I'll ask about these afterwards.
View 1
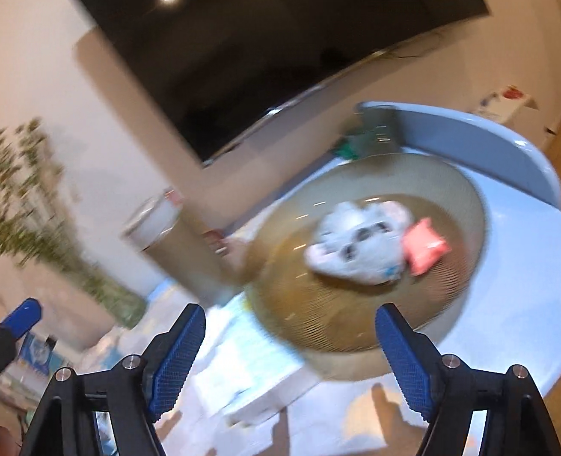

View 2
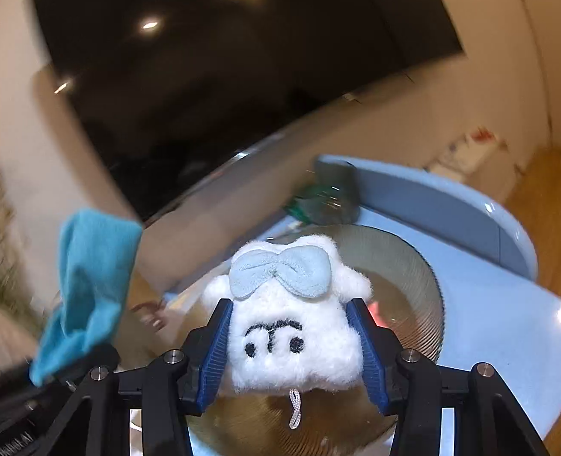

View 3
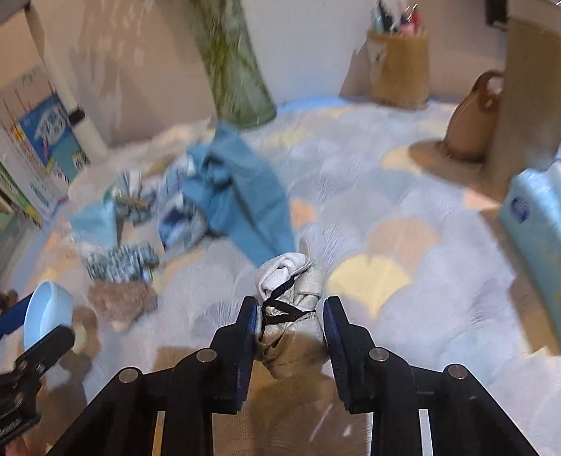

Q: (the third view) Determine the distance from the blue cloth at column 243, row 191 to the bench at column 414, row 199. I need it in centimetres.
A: 14.2 centimetres.
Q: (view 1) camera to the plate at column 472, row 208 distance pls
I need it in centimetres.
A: 21.4 centimetres.
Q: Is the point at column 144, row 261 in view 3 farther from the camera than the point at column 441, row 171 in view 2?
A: No.
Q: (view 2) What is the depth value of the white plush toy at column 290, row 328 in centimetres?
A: 10.1 centimetres.
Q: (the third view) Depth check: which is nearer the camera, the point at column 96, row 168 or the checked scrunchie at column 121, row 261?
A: The checked scrunchie at column 121, row 261.
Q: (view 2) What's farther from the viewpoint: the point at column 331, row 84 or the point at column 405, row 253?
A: The point at column 331, row 84.
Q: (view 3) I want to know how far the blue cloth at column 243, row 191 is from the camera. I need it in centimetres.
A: 19.1 centimetres.
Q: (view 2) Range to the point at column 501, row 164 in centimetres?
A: 100.9 centimetres.
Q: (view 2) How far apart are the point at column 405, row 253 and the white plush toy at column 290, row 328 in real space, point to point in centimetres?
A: 18.7 centimetres.
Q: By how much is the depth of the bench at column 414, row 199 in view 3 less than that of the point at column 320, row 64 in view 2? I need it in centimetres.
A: 20.1 centimetres.
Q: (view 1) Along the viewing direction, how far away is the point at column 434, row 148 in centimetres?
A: 37.3 centimetres.
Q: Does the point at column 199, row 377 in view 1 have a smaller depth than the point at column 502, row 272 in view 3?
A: No.
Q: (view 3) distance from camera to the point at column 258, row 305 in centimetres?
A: 10.2 centimetres.
